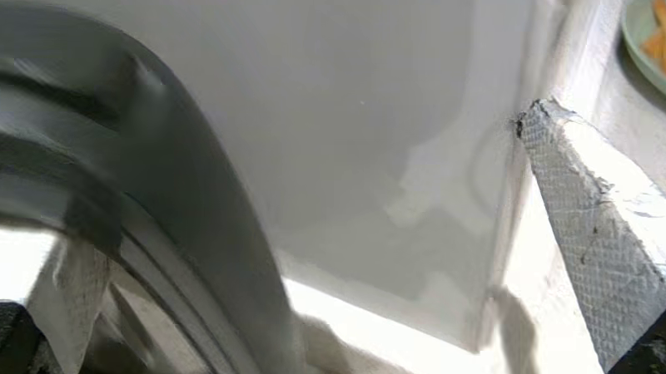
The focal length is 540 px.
Q1. What's the camera depth reading for the surface at 634,108? Reply in plain English.
A1. The depth is 37.0 centimetres.

Q2. Less than 60 centimetres between the lens and the surface at 568,372? Write 1 for yes and 0 for no.
A2. 1

Q3. Compute the depth of the surface at 603,2 in camera coordinates. Reply in plain English.
A3. I'd estimate 39.2 centimetres.

Q4. distance from camera to the surface at 605,7? Reply in plain English.
A4. 38.9 centimetres, roughly.

Q5. Please determine how far apart the surface at 661,95 and the surface at 530,247 are. Reply in plain English.
A5. Close to 18.2 centimetres.

Q6. Pick the farther one: the surface at 661,95 or the surface at 530,247. Reply in plain English.
A6. The surface at 661,95 sits farther back.

Q7. what depth is the surface at 592,74 at
Reply in plain English.
A7. About 34.7 centimetres.

Q8. Give me the direct distance from the surface at 605,7 to the surface at 592,74. Reply in plain English.
A8. They're about 7.6 centimetres apart.

